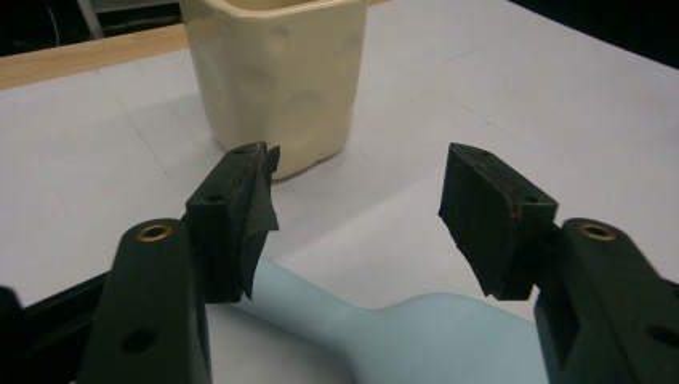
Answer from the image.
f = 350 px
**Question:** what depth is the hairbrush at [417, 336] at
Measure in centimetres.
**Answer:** approximately 13.6 centimetres

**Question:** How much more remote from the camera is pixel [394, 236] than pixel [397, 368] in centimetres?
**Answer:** approximately 8.3 centimetres

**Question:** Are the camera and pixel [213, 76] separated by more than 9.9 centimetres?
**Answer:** yes

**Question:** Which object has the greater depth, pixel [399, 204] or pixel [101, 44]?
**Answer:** pixel [101, 44]

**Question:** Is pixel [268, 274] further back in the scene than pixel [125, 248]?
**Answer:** yes

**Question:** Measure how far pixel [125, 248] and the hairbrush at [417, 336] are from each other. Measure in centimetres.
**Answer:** approximately 10.9 centimetres

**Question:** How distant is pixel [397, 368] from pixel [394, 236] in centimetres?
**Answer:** approximately 9.2 centimetres

